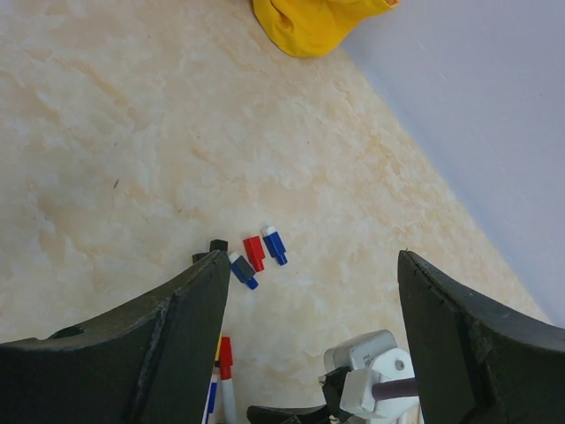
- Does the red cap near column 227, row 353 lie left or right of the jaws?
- left
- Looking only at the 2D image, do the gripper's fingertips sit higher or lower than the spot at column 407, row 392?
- higher
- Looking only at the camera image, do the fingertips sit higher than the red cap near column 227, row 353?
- yes
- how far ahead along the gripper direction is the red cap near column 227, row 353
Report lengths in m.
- approximately 0.034 m
